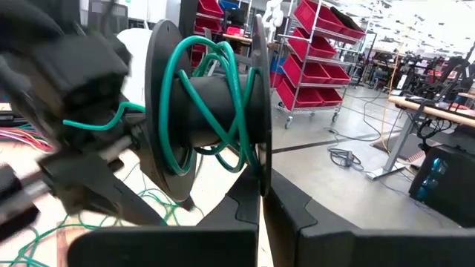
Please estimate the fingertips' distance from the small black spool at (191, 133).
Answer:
39 millimeters
